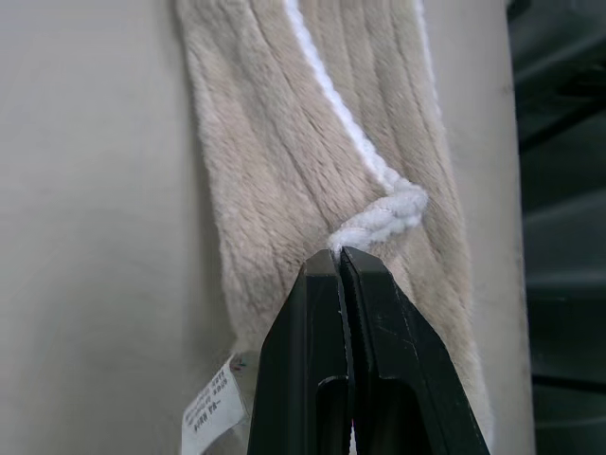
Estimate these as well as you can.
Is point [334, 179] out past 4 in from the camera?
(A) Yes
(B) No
(A)
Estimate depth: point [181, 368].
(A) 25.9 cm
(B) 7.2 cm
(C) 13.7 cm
(C)
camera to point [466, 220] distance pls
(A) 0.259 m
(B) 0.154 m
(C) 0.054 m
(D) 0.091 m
(B)
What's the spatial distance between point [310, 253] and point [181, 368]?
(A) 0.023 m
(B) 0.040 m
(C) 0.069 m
(C)
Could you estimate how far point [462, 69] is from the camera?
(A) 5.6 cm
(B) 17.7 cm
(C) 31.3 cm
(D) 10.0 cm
(B)
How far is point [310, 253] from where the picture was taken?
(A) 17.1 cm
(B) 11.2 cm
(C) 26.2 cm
(B)
